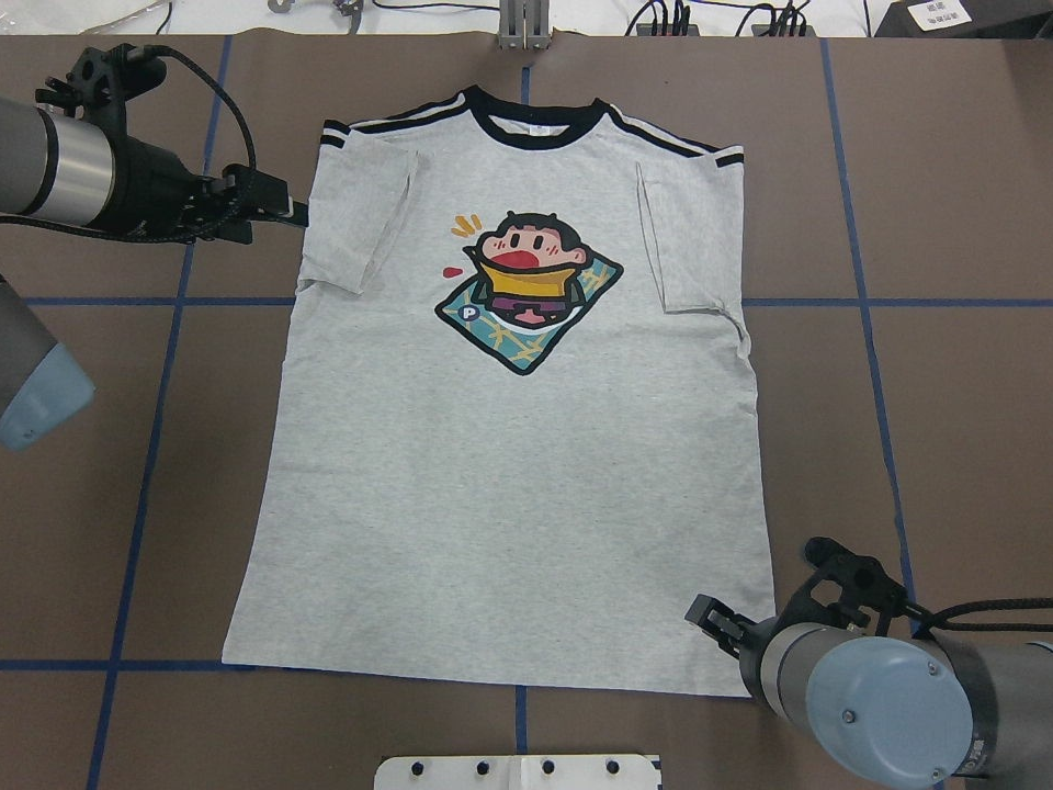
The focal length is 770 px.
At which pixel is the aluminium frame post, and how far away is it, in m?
(524, 24), 0.992 m
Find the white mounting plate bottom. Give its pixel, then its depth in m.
(397, 771), 0.711 m
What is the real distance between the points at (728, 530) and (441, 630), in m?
0.313
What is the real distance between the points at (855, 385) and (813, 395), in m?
0.049
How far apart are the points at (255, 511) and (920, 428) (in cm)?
73.0
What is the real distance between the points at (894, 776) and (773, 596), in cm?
37.4
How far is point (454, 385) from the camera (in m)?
0.858
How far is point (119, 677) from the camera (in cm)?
74.9
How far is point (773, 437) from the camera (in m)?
0.845
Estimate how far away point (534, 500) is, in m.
0.817
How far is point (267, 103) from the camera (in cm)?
98.6
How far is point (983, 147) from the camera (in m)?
0.984
